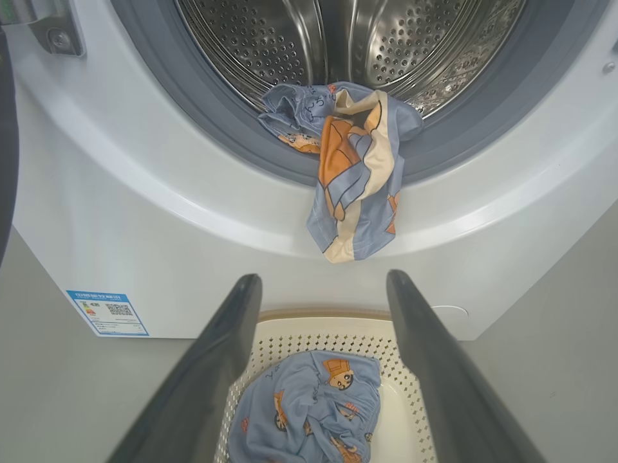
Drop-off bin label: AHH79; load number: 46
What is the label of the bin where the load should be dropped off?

The drop-off bin label is AHH79.

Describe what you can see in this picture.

A front-loading washing machine stands open, with a blue, cream and orange patterned cloth hanging over the edge of its opening. Below it is a cream-coloured perforated basket holding another blue patterned cloth. Two dark gripper fingers reach in from the bottom of the view.

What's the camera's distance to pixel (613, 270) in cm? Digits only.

67.8

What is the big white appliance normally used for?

Washing clothes

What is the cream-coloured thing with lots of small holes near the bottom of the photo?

It is a basket with perforated sides.

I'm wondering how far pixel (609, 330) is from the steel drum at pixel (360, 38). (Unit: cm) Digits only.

71.7

